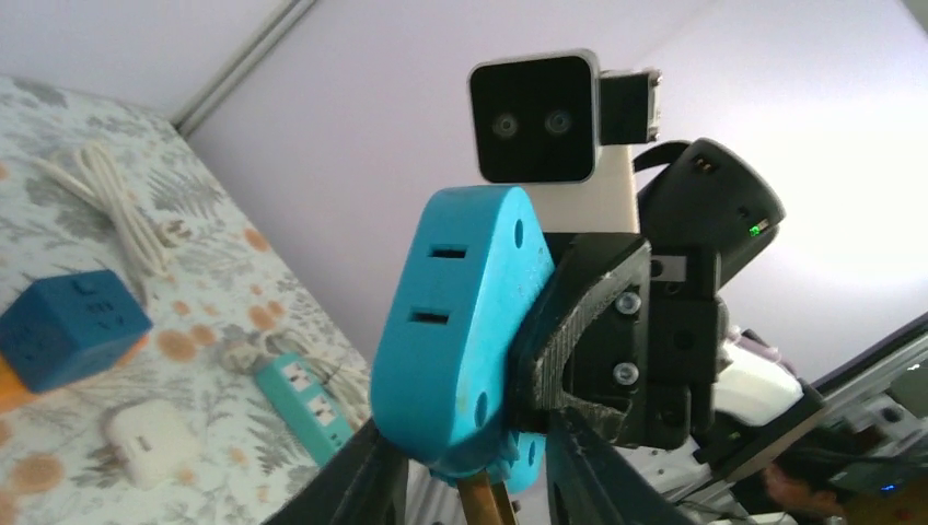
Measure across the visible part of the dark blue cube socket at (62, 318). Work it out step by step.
Physical span ≈ 7.8 cm
Edge pixels: (33, 282), (102, 369)
Span in pixels = √((102 - 33)² + (369 - 282)²) = 111 px
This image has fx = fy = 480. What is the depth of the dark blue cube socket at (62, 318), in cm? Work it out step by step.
Depth = focal length × physical span / span in pixels = 480 × 7.8 / 111 = 33.7 cm
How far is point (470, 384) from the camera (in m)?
0.077
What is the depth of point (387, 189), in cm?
79.0
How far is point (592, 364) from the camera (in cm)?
14.4
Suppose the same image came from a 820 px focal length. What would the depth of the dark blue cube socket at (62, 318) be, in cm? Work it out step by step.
Depth = focal length × physical span / span in pixels = 820 × 7.8 / 111 = 57.6 cm
